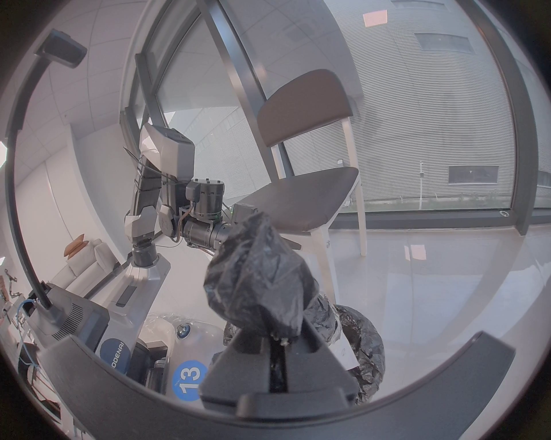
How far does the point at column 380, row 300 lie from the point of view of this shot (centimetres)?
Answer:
Approximately 43cm.
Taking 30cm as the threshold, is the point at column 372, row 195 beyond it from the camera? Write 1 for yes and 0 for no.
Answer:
1
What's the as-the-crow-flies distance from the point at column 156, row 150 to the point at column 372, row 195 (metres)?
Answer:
Approximately 0.93m.
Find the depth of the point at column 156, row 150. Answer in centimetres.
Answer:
Approximately 20cm.
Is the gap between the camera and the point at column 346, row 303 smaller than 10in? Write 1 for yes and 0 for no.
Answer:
0
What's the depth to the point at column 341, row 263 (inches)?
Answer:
Approximately 26in.
